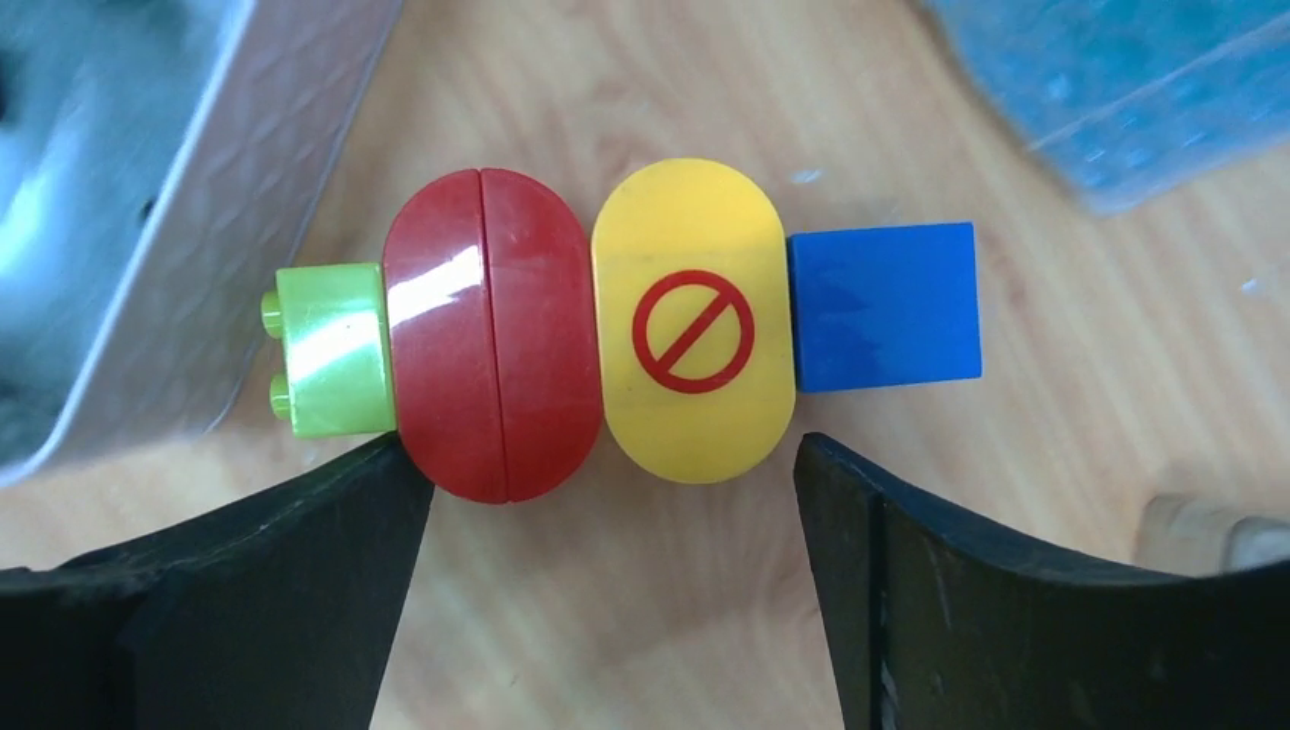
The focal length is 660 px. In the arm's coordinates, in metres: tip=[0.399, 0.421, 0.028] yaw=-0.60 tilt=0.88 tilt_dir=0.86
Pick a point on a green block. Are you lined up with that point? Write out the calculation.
Green block: pixel (324, 307)
Spot straight below the gripper: (612, 440)
Offset right in the picture ≈ -0.056 m
Offset up in the picture ≈ 0.028 m
Picture right, in the arm's axes = (cos(yaw), sin(yaw)) = (cos(-0.60), sin(-0.60)) = (0.825, -0.565)
Picture up, in the arm's axes = (-sin(yaw), cos(yaw)) = (0.565, 0.825)
Move = offset right * picture right + offset up * picture up = -0.056 * (0.825, -0.565) + 0.028 * (0.565, 0.825) = (-0.030, 0.055) m
Goal = tip + move = (0.399, 0.421) + (-0.030, 0.055) = (0.369, 0.476) m
Length of the move = sqrt((-0.030)^2 + 0.055^2) = 0.063 m
Lined up (within 0.02 m)? 0.063 >= 0.02, so no
